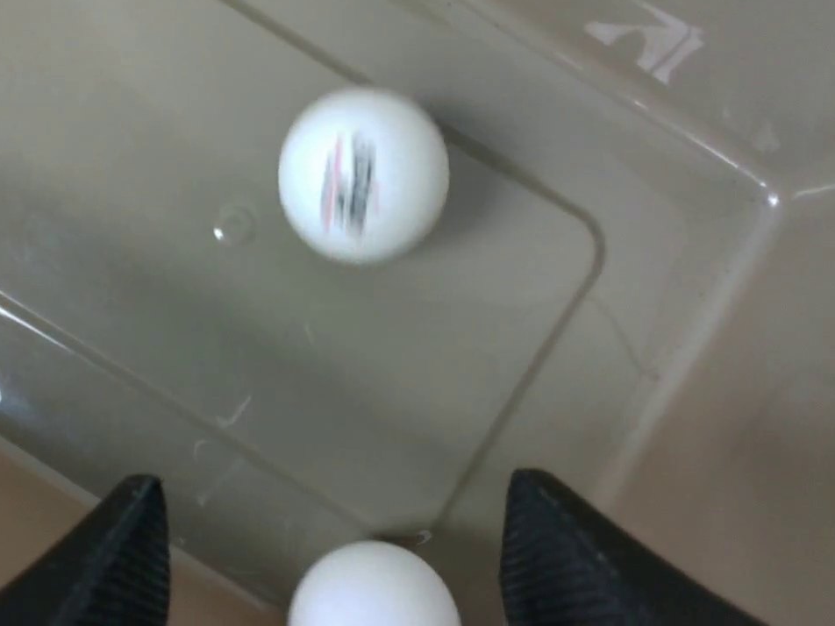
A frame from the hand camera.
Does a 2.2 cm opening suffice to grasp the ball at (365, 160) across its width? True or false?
False.

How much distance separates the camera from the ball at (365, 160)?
16 cm.

